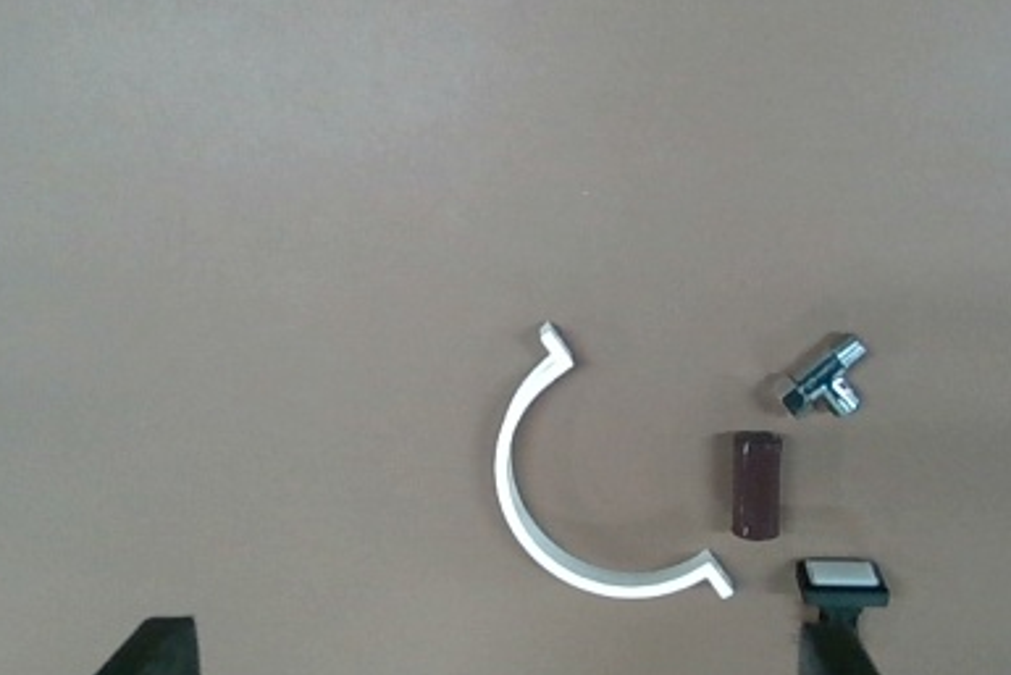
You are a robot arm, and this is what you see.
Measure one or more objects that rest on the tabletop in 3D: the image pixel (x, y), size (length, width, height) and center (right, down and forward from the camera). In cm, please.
1. dark brown cylinder: [754, 453]; [6.2, 2.6, 2.7]; [15.1, 8.8, 61.8] cm
2. white curved plastic piece: [702, 568]; [20.0, 9.3, 1.9]; [4.8, 9.8, 63.5] cm

